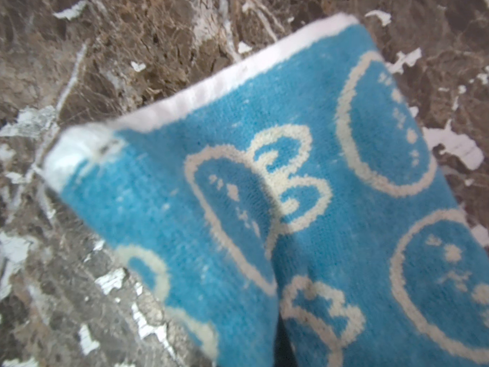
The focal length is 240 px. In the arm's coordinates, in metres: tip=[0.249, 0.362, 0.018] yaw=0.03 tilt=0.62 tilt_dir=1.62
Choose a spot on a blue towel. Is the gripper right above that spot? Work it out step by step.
Blue towel: at (267, 192)
Spot straight below the gripper: (251, 311)
Error right in the image ≈ 0.006 m
Error up in the image ≈ 0.047 m
Image right, in the arm's axes = (cos(yaw), sin(yaw)) = (cos(0.03), sin(0.03)) = (1.000, 0.030)
Image up, in the arm's axes = (-sin(yaw), cos(yaw)) = (-0.030, 1.000)
Move = error right × image right + error up × image up = 0.006 × (1.000, 0.030) + 0.047 × (-0.030, 1.000) = (0.005, 0.047) m
Target = tip + move = (0.249, 0.362) + (0.005, 0.047) = (0.254, 0.409) m
Length of the move = √(0.005² + 0.047²) = 0.047 m
Lined up (within 0.02 m)? 0.047 ≥ 0.02, so no
